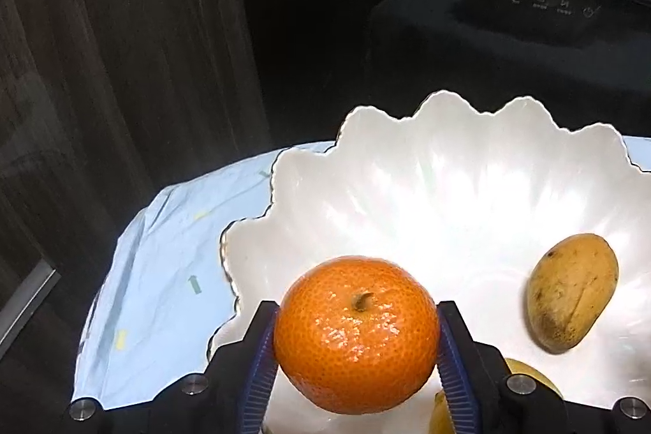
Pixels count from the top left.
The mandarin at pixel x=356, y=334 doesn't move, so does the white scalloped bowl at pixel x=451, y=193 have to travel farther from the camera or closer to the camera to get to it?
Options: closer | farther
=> closer
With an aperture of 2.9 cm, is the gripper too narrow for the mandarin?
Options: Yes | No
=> Yes
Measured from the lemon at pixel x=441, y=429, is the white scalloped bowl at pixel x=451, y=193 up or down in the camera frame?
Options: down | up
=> up
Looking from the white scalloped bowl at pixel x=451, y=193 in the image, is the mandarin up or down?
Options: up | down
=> down
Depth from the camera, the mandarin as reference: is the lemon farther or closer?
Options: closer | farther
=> farther
